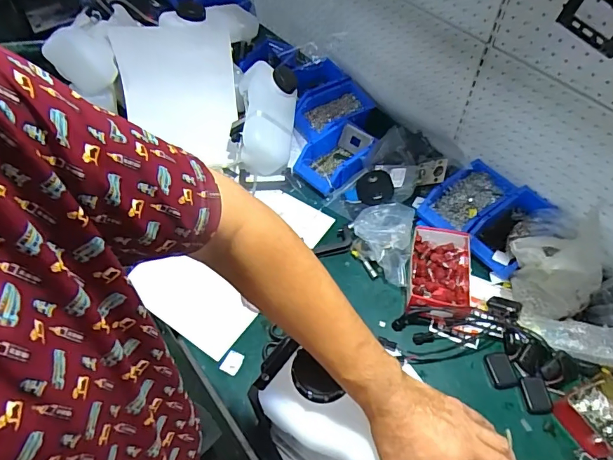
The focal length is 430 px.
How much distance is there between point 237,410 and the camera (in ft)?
2.407

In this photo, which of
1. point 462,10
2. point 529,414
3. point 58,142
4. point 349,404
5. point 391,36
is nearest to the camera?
point 58,142

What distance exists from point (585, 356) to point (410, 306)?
301 millimetres

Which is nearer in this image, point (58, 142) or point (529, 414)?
point (58, 142)

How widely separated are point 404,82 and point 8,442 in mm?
1035

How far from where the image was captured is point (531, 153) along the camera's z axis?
2.917 ft

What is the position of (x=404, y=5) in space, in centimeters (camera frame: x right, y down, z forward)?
(21.5, -49.4, 94.8)

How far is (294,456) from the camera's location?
0.654m

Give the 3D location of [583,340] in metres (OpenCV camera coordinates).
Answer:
(0.480, 0.191, 0.747)

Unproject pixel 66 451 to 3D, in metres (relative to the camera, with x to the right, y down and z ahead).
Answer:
(-0.134, 0.123, 0.240)

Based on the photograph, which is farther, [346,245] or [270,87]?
[270,87]

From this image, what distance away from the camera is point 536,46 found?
0.772m

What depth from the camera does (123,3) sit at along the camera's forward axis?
1038 millimetres

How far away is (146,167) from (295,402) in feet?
1.031

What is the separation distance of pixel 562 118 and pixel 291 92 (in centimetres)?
58.0

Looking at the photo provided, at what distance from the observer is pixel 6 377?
20.1 centimetres

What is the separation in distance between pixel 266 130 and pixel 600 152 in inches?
25.70

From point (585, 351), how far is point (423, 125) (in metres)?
0.599

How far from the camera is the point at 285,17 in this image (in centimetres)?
128.5

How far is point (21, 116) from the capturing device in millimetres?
210

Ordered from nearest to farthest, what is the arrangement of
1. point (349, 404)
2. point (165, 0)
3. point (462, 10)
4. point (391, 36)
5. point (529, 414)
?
point (349, 404) → point (529, 414) → point (462, 10) → point (391, 36) → point (165, 0)

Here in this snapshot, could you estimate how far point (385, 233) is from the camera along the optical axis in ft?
2.728

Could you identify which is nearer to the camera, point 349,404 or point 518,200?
point 349,404
